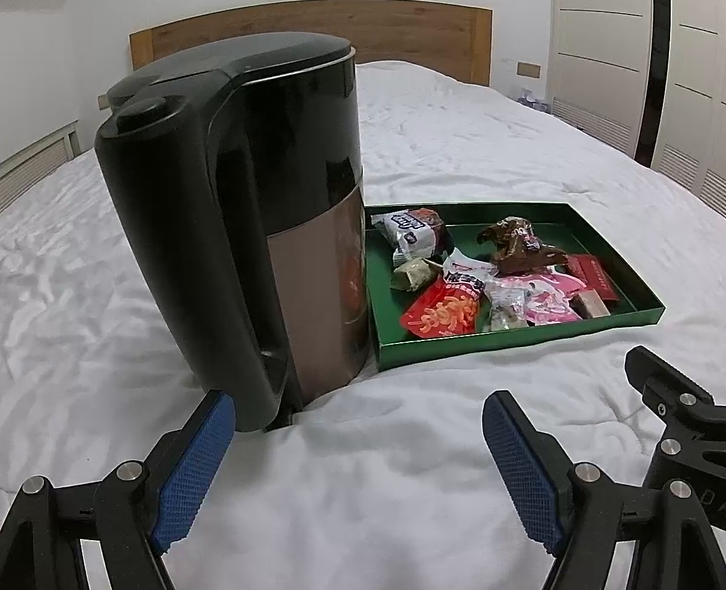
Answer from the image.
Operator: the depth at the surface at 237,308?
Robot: 11.8 cm, roughly.
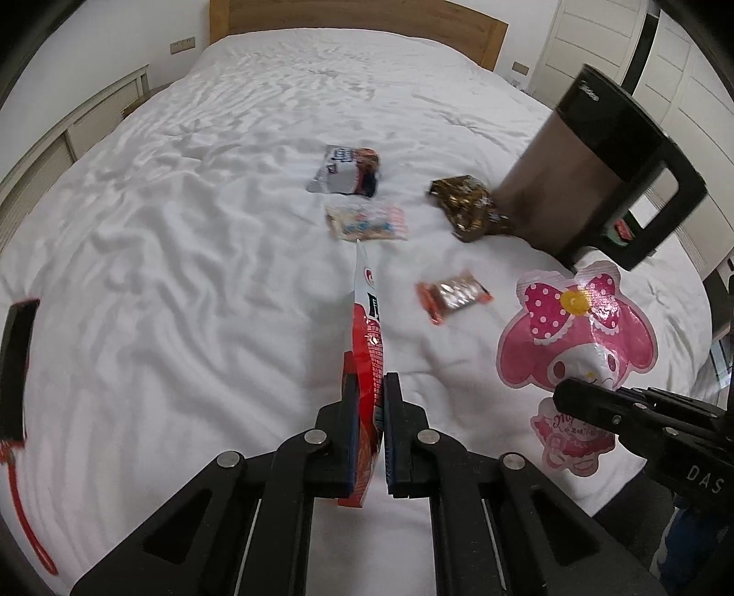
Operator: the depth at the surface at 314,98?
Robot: 40.9 cm, roughly.
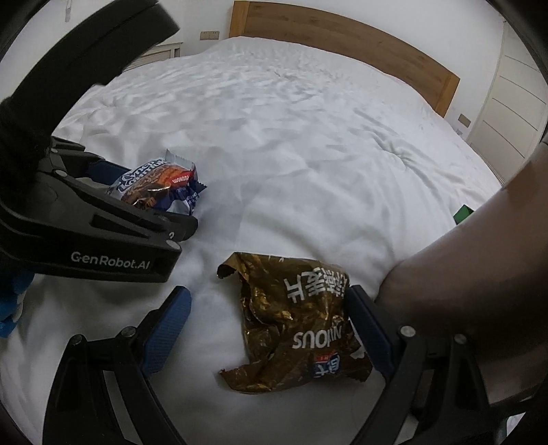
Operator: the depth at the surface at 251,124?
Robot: 22.4 cm, roughly.
